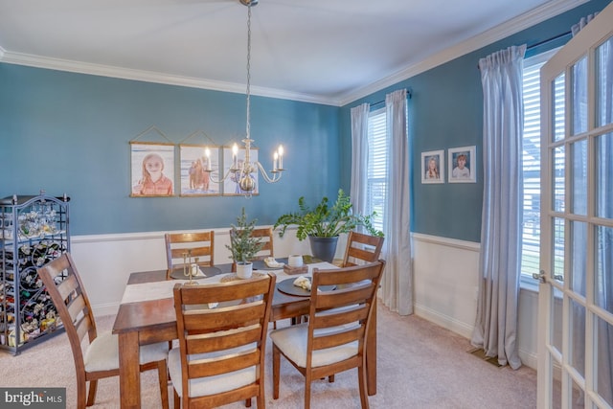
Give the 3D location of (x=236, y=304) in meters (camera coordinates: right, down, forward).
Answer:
(-0.38, 0.54, 1.78)

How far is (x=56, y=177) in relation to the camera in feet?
11.1

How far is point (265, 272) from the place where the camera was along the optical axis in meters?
2.44

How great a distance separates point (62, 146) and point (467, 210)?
4.07 meters

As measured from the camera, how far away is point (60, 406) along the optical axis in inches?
82.0

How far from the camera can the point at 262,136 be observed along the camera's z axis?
4328mm

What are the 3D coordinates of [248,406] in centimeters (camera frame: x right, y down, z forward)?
(-36, 126, 204)

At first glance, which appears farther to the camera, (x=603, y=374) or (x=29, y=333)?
(x=29, y=333)

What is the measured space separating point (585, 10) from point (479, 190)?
140 cm

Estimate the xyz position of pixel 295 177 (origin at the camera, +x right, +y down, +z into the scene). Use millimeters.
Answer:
(-153, -373, 4559)

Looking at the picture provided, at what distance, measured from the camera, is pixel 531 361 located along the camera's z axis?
2506 mm

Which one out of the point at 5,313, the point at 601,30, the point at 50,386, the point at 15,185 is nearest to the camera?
the point at 601,30

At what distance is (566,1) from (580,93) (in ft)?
4.43

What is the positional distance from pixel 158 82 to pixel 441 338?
4.00 metres

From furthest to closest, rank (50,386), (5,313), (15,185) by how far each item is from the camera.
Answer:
(15,185), (5,313), (50,386)

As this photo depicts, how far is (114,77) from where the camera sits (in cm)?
355

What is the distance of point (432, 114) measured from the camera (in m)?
3.35

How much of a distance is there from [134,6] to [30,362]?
9.37ft

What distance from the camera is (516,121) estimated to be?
2512 mm

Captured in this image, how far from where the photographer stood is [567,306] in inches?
60.6

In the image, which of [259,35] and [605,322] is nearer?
[605,322]

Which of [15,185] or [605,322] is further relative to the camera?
[15,185]

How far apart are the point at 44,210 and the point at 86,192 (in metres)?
0.46
